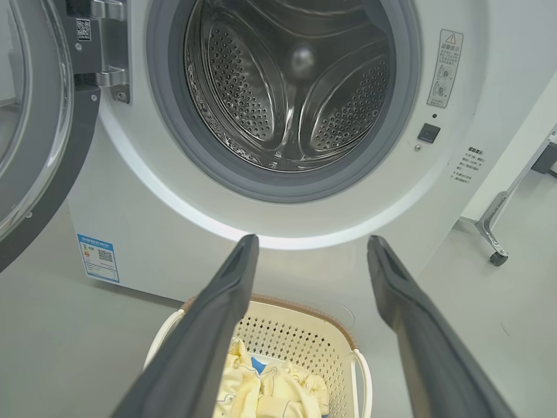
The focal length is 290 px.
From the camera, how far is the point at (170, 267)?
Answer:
53.5 centimeters
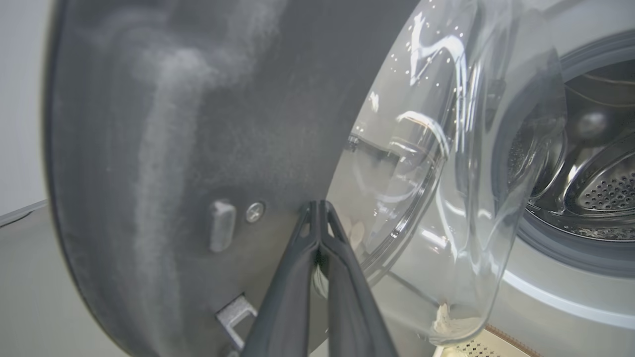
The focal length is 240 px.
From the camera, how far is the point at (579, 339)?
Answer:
36.9 centimeters
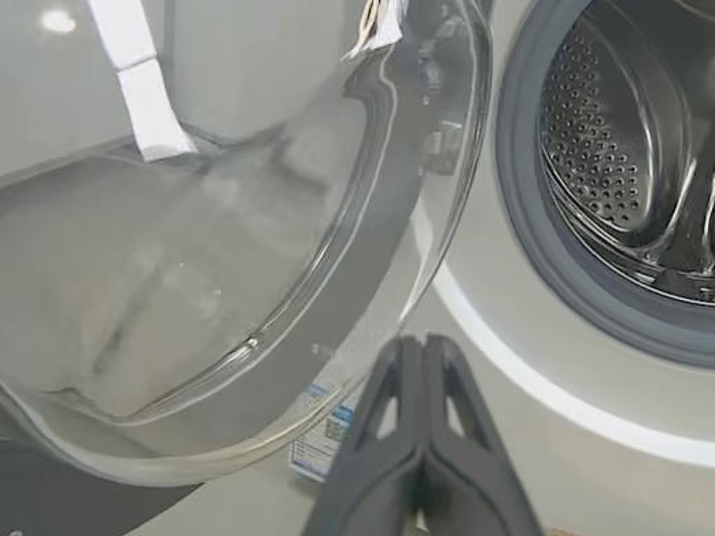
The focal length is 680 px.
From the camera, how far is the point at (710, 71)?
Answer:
68.5 centimeters
